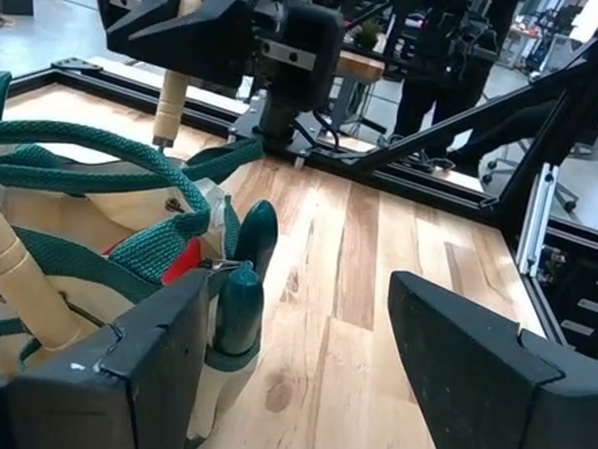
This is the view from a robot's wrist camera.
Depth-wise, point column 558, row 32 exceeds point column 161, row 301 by 149.9 inches.
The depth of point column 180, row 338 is 3.1 inches.
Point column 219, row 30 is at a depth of 9.9 inches.
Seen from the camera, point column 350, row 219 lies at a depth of 22.5 inches.
